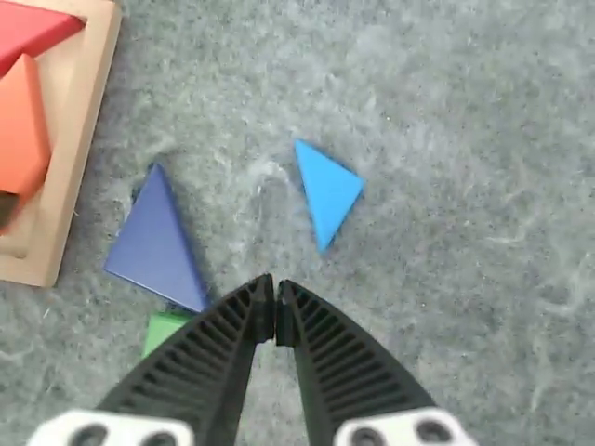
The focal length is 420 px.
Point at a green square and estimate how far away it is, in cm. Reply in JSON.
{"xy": [164, 324], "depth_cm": 16.7}
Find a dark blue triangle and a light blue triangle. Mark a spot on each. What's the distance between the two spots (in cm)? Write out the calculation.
Dark blue triangle: at (150, 255), depth ≈ 16.9 cm
Light blue triangle: at (333, 188), depth ≈ 17.5 cm
Gap in the image plane ≈ 7.9 cm
Depth gap = 17.5 - 16.9 = 0.6 cm
Distance = sqrt(gap in the image plane^2 + depth gap^2) = sqrt(7.9^2 + 0.6^2) = 7.9 cm
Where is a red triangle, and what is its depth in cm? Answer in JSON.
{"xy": [32, 30], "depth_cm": 17.2}
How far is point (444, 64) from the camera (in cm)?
18.9
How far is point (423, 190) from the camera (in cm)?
18.4
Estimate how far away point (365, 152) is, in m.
0.18
